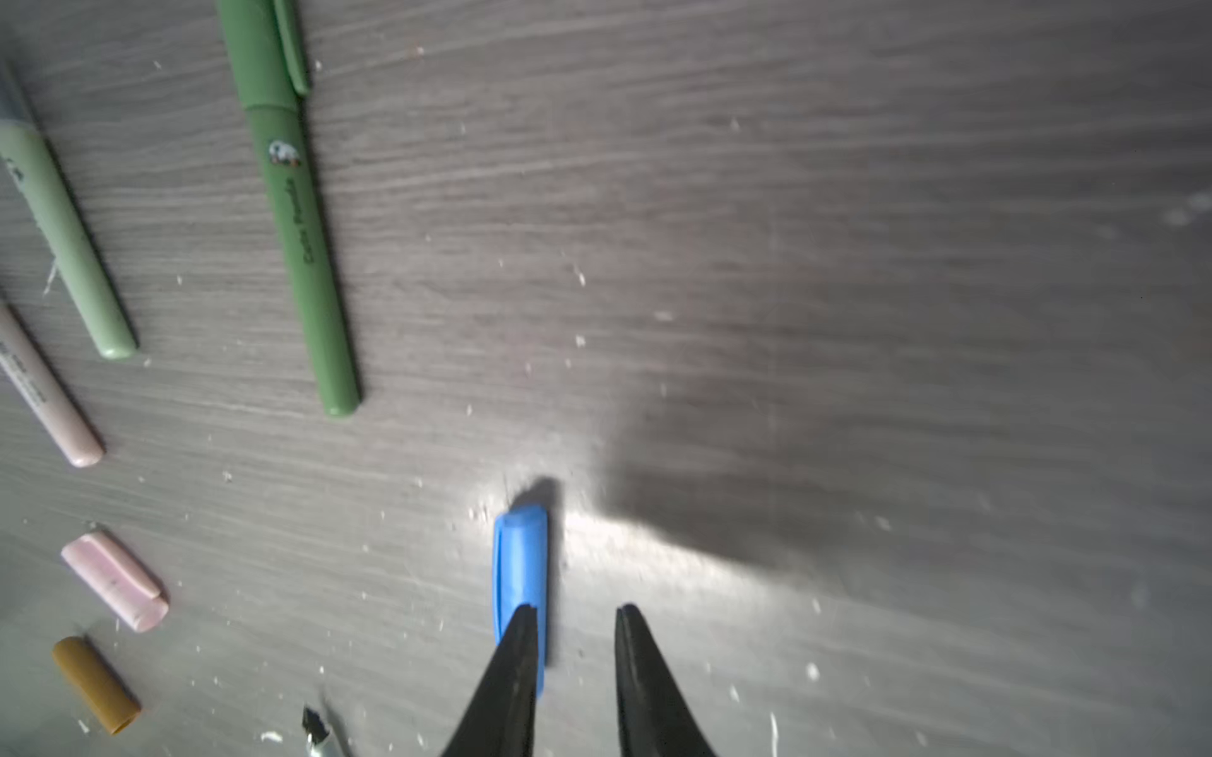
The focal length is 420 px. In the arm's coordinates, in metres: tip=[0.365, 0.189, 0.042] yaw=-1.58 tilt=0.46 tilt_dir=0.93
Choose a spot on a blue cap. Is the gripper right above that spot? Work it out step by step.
Blue cap: at (521, 556)
Spot straight below the gripper: (608, 556)
Error right in the picture ~ -0.021 m
Error up in the picture ~ 0.003 m
Picture right, in the arm's axes = (cos(yaw), sin(yaw)) = (cos(-1.58), sin(-1.58)) = (-0.009, -1.000)
Picture up, in the arm's axes = (-sin(yaw), cos(yaw)) = (1.000, -0.009)
Move = error right * picture right + error up * picture up = -0.021 * (-0.009, -1.000) + 0.003 * (1.000, -0.009) = (0.003, 0.021) m
Goal = tip + move = (0.365, 0.189) + (0.003, 0.021) = (0.368, 0.210) m
Distance to move = sqrt(0.003**2 + 0.021**2) = 0.021 m
Lined up (within 0.02 m)? 0.021 >= 0.02, so no
